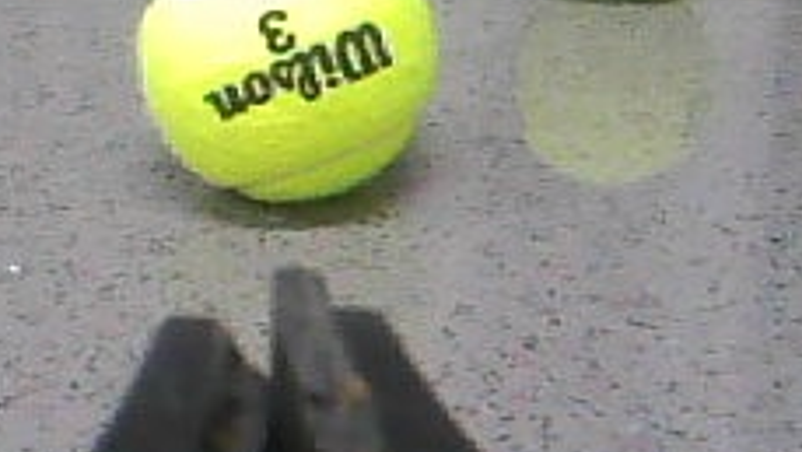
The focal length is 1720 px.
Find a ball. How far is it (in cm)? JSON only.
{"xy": [285, 43], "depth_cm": 35.8}
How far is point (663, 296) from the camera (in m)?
0.345
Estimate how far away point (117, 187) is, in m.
0.401
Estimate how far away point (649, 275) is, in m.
0.355
